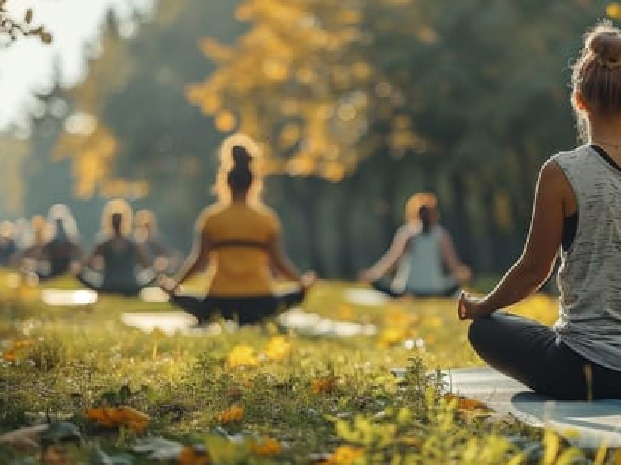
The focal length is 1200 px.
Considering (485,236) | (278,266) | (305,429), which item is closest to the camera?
(305,429)

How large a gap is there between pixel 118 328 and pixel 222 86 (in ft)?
68.9

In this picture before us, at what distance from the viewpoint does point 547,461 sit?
4232mm

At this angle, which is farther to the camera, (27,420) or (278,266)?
(278,266)

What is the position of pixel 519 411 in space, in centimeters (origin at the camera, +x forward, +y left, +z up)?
(535, -93, -80)

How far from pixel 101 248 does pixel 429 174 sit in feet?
49.0

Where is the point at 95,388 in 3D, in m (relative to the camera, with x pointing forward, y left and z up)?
(6.25, 1.10, -0.80)

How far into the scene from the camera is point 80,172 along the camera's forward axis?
40.9 m

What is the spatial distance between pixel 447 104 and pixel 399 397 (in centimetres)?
2244

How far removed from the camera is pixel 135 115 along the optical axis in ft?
142

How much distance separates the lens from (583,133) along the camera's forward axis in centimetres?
579

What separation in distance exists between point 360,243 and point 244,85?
23.5 m

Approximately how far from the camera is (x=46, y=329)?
9448mm

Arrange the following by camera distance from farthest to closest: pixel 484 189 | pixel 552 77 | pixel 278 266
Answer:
pixel 484 189, pixel 552 77, pixel 278 266

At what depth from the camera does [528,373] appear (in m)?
5.71

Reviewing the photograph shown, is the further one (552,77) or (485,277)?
(485,277)

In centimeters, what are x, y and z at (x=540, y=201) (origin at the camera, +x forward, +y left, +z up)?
(548, -106, 14)

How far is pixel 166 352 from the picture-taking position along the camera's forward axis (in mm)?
8104

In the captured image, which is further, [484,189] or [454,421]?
[484,189]

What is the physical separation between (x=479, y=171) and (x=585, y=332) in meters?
24.5

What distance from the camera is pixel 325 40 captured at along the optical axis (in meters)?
29.0

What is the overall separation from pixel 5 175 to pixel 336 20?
179 ft

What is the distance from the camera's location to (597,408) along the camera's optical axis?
211 inches
